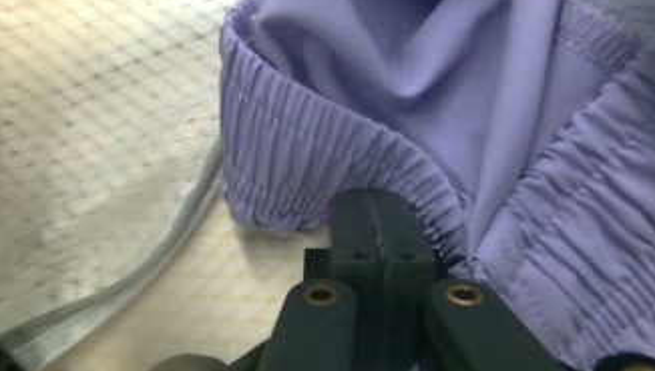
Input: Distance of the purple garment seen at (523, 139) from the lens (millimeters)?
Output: 100 mm
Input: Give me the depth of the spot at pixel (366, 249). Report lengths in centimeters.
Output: 8.1 cm
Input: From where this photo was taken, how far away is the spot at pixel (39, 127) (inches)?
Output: 6.8 in
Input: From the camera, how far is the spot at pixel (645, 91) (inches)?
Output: 3.7 in
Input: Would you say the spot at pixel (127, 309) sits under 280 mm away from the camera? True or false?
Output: true
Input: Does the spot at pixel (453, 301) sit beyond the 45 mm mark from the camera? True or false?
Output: true
